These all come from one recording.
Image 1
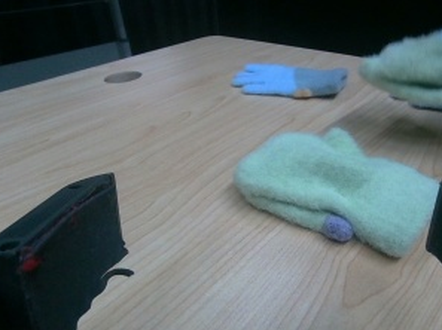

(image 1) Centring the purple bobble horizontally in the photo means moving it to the left.
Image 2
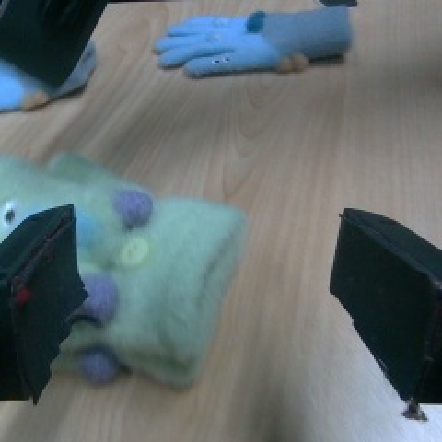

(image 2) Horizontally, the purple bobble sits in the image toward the left.
